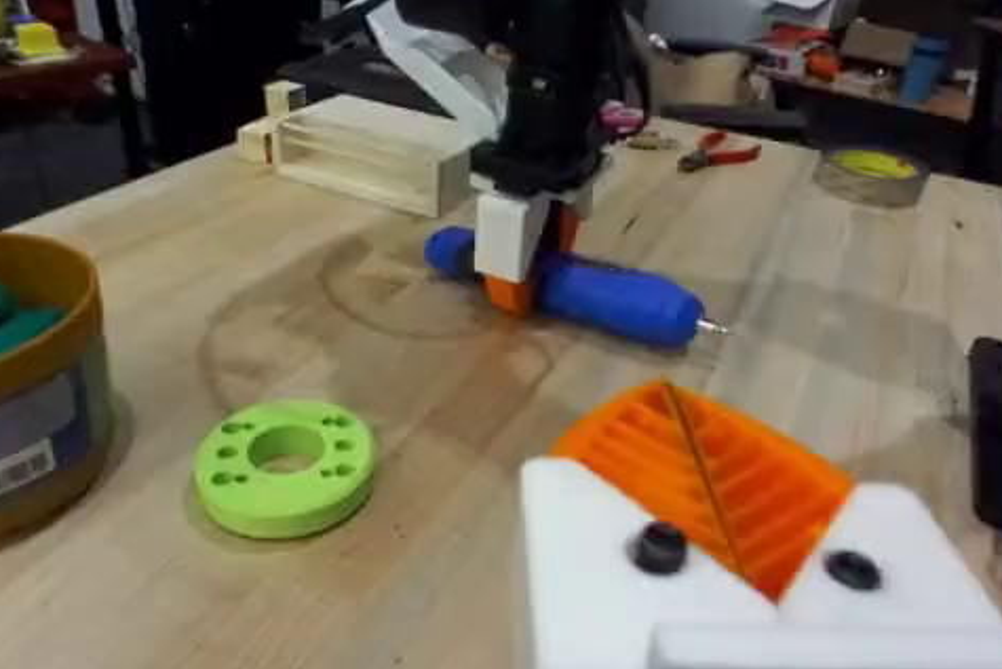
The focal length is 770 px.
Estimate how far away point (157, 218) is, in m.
0.64
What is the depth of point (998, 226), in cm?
74.2
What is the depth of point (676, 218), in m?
0.71
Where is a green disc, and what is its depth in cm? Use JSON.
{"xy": [287, 456], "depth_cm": 40.4}
